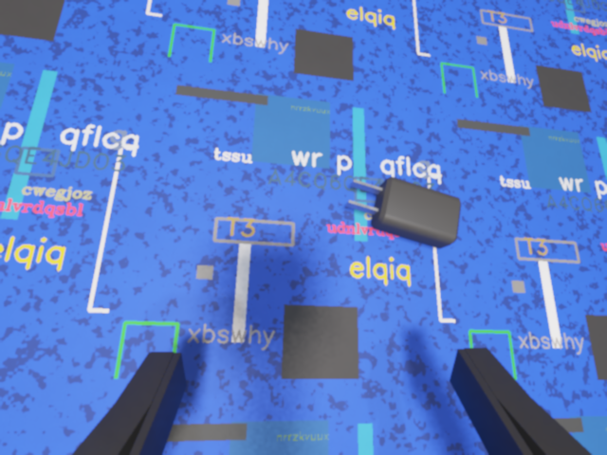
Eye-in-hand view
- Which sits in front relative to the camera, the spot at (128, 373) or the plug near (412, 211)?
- the spot at (128, 373)
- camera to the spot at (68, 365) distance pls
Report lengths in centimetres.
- 15.1 centimetres
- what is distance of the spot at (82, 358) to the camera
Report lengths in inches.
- 6.0 inches
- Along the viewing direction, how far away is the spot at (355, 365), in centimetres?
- 17.0 centimetres
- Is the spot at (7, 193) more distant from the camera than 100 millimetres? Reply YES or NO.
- YES
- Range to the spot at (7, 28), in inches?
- 7.5 inches
